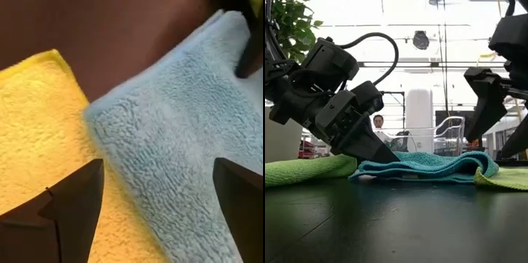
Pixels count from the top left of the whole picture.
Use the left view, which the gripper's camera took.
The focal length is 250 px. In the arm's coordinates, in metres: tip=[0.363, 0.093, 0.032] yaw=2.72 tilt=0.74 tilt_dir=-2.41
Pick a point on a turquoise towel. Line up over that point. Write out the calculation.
Turquoise towel: pixel (195, 140)
Going straight down, the gripper lands at: (136, 173)
Offset right in the image ~ 0.039 m
Offset up in the image ~ 0.022 m
Image right, in the arm's axes = (cos(yaw), sin(yaw)) = (cos(2.72), sin(2.72)) = (-0.912, 0.409)
Image up, in the arm's axes = (-sin(yaw), cos(yaw)) = (-0.409, -0.912)
Move = offset right * image right + offset up * image up = 0.039 * (-0.912, 0.409) + 0.022 * (-0.409, -0.912) = (-0.045, -0.004) m
New position = tip + move = (0.363, 0.093) + (-0.045, -0.004) = (0.318, 0.089) m
Distance to move = sqrt((-0.045)**2 + (-0.004)**2) = 0.045 m
Lined up to begin with (within 0.02 m)? 0.045 >= 0.02, so no
